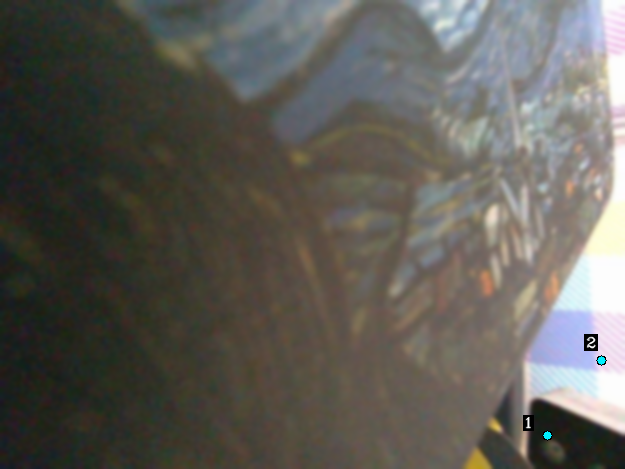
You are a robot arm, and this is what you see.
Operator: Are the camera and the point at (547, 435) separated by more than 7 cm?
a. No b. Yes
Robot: b
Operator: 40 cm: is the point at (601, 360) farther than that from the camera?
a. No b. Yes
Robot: b
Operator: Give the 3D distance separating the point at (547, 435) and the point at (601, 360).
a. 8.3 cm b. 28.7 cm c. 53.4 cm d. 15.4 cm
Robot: c
